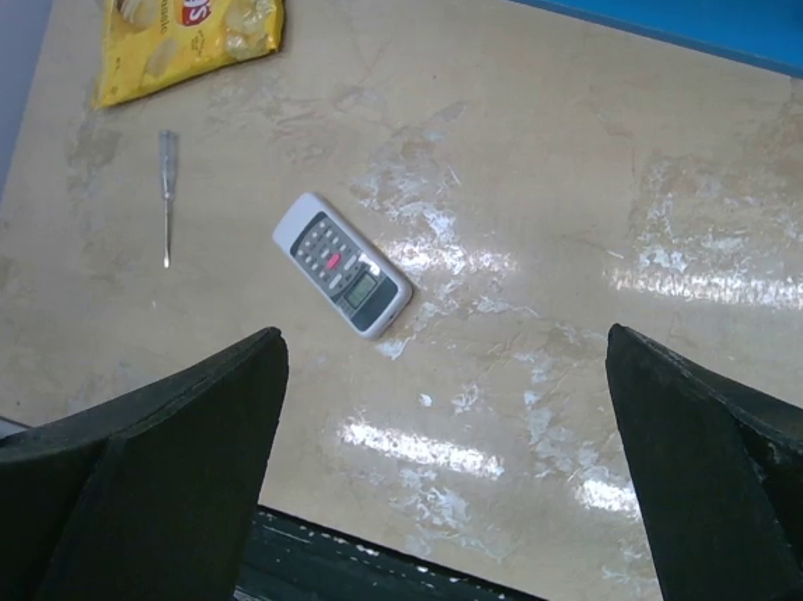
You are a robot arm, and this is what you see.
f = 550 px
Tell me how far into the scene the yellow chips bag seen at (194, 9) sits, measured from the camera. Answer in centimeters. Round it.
Approx. 53 centimeters.
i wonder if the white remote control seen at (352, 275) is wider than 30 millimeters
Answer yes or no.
Yes.
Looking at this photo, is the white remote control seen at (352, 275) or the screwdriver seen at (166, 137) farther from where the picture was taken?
The screwdriver.
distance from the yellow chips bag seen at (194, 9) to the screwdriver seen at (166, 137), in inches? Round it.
Approx. 5 inches.
